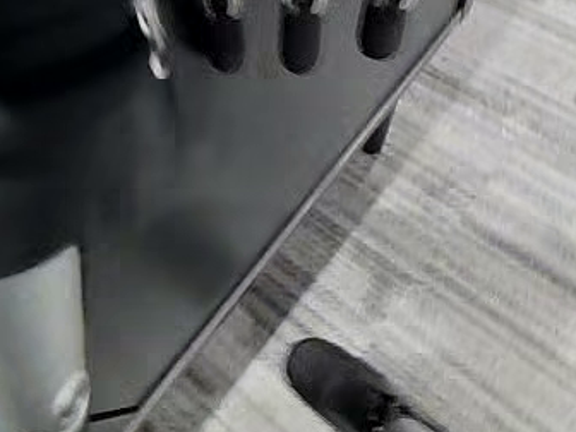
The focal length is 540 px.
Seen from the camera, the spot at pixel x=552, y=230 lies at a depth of 59.3 cm.
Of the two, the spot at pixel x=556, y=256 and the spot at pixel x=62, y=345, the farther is the spot at pixel x=556, y=256.
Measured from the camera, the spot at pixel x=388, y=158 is 63.6 cm away.
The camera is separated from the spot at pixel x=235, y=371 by 57.2 cm.
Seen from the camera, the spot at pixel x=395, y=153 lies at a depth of 63.8 cm.
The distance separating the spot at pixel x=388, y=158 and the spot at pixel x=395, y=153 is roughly 1.1 cm.
